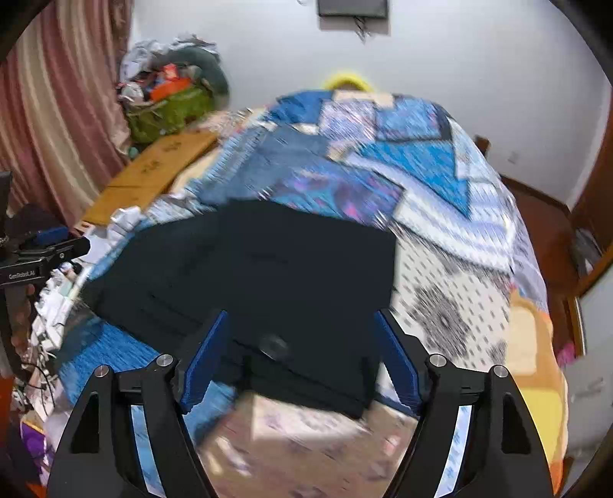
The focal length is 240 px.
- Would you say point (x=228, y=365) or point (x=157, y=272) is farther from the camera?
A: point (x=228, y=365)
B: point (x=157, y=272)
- B
